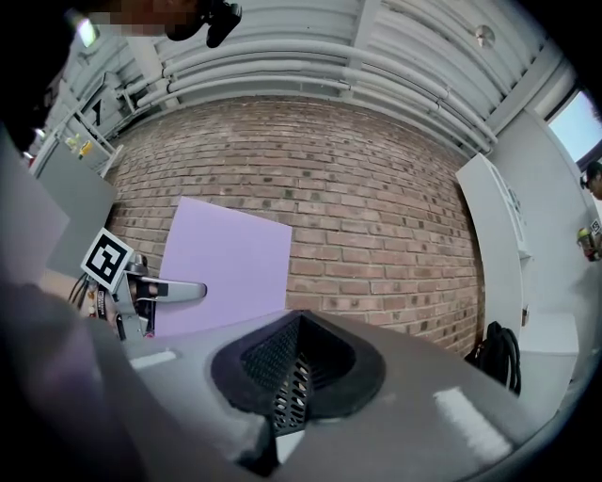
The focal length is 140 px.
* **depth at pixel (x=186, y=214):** 20.8 cm
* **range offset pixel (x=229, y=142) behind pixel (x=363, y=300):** 18.0 cm
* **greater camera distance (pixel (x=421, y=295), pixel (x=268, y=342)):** Pixel (x=421, y=295)
